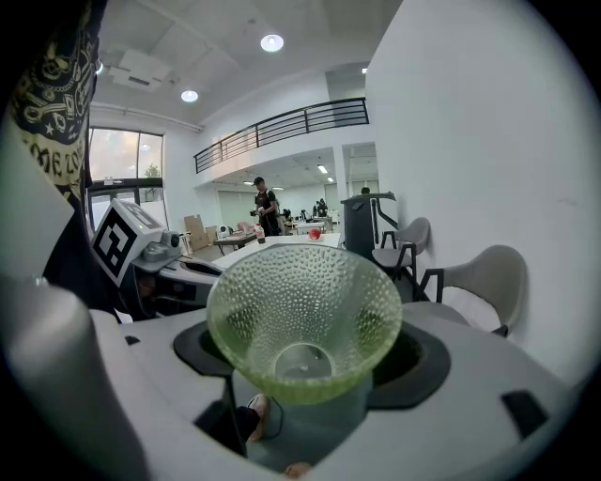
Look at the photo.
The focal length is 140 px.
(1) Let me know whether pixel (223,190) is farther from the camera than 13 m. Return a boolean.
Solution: false
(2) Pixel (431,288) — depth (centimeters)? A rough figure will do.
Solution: 98 cm
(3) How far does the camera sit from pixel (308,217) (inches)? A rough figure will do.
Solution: 256 in
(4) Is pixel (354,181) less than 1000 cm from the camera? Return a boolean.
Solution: true
